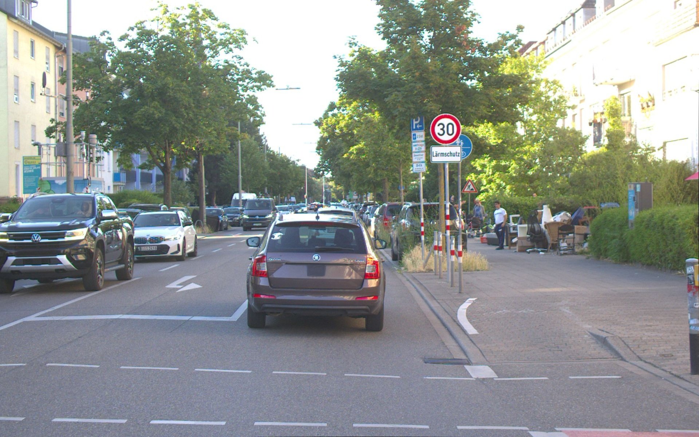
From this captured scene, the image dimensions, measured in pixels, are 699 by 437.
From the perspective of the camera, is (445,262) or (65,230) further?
(445,262)

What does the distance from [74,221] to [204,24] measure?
3362 cm

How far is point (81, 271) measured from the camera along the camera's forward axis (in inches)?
876

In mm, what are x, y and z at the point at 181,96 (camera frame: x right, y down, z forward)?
(-7165, -5053, 53908)

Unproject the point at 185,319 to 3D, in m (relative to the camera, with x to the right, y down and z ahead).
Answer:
(-2.18, 1.40, 16.78)

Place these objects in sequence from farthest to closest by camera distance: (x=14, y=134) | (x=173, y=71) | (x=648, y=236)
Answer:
1. (x=14, y=134)
2. (x=173, y=71)
3. (x=648, y=236)

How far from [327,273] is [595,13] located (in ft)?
200

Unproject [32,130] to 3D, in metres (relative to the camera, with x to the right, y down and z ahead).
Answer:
(-19.02, -5.00, 75.54)

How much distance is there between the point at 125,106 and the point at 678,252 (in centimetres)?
3392

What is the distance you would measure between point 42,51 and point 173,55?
27.2 m

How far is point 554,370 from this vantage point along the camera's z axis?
500 inches

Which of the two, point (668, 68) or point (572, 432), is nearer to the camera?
point (572, 432)

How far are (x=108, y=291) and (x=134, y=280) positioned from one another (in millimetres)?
3505

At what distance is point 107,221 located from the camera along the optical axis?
905 inches

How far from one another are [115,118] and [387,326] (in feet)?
130

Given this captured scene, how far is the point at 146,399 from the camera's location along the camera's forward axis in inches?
383

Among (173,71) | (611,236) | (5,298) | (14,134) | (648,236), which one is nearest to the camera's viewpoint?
(5,298)

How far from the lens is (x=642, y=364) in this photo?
1301 cm

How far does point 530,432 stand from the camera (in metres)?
8.69

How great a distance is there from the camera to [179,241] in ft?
114

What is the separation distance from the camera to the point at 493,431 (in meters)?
8.70

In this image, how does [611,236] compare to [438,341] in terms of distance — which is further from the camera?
[611,236]

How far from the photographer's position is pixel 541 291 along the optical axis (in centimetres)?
2161
